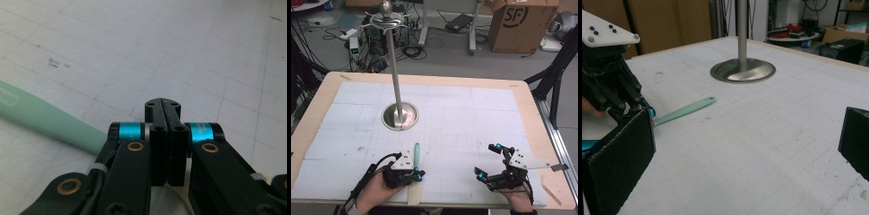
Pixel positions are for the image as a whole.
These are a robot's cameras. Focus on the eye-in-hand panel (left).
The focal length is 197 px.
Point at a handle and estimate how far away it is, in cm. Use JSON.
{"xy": [27, 110], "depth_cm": 10.6}
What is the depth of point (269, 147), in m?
0.114
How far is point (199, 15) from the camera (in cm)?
17.6
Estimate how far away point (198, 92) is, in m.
0.130
